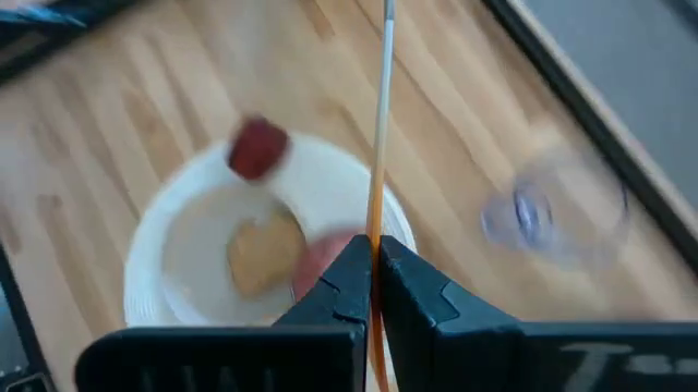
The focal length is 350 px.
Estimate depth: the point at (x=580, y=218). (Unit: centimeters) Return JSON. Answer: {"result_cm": 41.3}
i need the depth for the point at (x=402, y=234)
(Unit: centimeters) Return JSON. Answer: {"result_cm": 43.0}
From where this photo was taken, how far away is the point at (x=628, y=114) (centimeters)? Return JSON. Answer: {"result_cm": 42.6}
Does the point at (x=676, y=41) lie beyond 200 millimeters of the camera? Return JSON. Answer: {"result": true}
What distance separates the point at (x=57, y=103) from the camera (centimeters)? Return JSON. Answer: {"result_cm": 51.0}
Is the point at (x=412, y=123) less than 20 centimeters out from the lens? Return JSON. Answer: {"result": false}
